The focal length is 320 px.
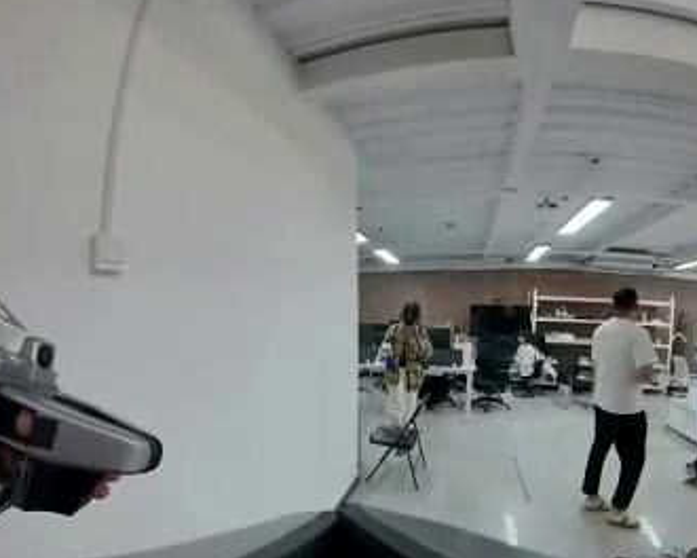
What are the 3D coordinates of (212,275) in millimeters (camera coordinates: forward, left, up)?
(1084, 477, 23)

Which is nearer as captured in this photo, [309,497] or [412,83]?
[309,497]

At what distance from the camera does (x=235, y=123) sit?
1.240 metres

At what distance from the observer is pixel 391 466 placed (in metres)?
2.709

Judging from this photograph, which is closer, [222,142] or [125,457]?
[125,457]

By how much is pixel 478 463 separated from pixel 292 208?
9.464 feet

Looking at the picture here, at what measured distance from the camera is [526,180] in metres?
3.140

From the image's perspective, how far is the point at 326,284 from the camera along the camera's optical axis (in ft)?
6.560

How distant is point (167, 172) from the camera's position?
0.922m

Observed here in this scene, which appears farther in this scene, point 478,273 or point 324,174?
point 478,273

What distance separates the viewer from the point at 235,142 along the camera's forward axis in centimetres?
124.3

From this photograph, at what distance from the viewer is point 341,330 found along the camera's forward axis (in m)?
2.188

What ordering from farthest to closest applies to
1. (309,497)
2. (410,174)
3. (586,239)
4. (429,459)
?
(586,239)
(410,174)
(429,459)
(309,497)

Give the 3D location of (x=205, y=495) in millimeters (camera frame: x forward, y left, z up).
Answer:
(884, 510, -733)

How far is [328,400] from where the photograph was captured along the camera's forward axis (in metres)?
1.907

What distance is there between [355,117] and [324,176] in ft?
2.212

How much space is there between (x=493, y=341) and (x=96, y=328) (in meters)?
5.209

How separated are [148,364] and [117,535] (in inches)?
19.36

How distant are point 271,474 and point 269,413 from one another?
0.999 ft

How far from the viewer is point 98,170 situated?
0.703 metres

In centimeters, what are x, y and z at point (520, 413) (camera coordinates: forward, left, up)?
(423.6, -268.7, -196.3)

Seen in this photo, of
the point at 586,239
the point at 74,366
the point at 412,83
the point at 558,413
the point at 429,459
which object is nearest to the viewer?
the point at 74,366

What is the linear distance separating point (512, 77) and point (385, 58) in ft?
2.740
